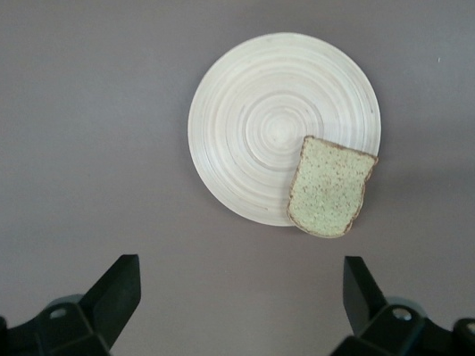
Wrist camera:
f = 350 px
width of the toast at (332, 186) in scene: 111mm.
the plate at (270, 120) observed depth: 572mm.
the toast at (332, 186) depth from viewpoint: 534mm.
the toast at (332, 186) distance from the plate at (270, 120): 148mm.
